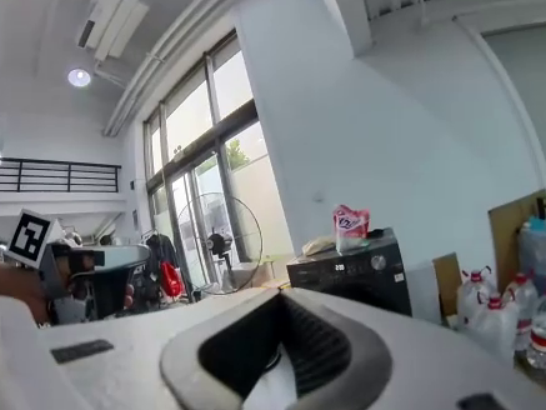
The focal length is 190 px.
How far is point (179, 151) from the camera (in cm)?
314.0
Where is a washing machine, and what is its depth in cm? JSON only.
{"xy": [350, 268], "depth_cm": 84.4}
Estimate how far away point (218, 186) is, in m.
2.812
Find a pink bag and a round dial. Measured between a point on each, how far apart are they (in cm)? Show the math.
Pink bag: pixel (350, 220), depth ≈ 100.3 cm
Round dial: pixel (379, 263), depth ≈ 77.2 cm
Offset in the image plane ≈ 18.0 cm
Depth offset = 100.3 - 77.2 = 23.1 cm
Distance = sqrt(offset in the image plane^2 + depth offset^2) = sqrt(18.0^2 + 23.1^2) = 29.3 cm
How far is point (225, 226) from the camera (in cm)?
273.0
